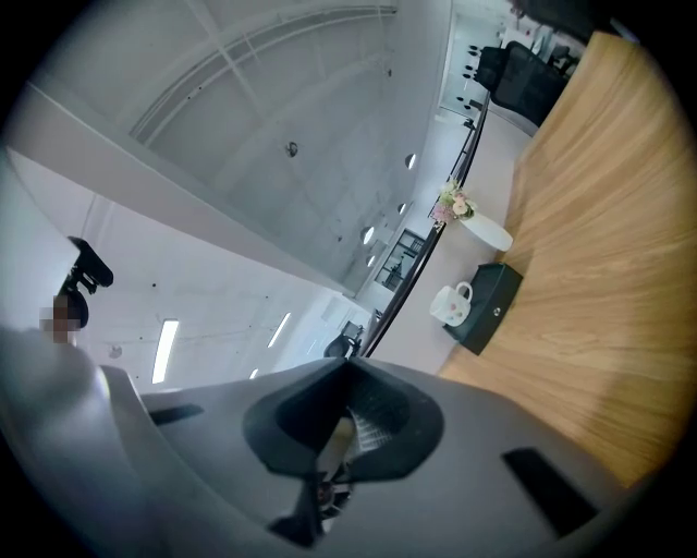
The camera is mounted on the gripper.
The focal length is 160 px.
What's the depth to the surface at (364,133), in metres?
Somewhere near 3.541 m.
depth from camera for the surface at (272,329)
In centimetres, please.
About 499.7 cm from the camera.
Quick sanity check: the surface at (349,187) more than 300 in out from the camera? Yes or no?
No
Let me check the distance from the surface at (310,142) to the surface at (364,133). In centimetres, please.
Around 184.8 cm.
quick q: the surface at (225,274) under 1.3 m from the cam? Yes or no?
No
